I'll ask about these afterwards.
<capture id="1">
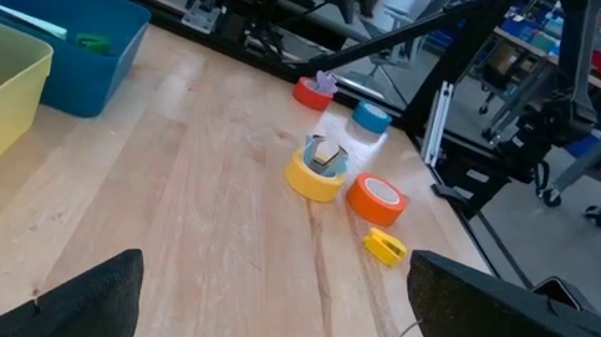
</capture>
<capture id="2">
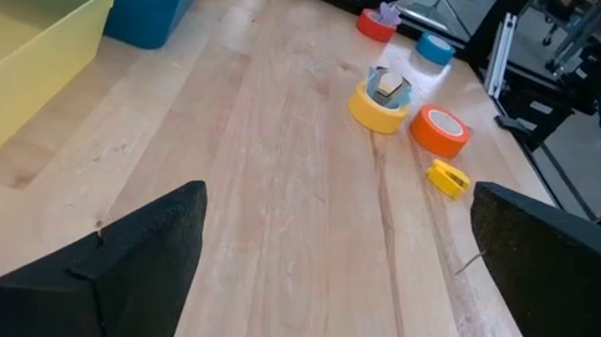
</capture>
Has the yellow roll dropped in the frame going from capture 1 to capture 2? no
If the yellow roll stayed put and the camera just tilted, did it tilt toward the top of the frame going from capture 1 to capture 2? no
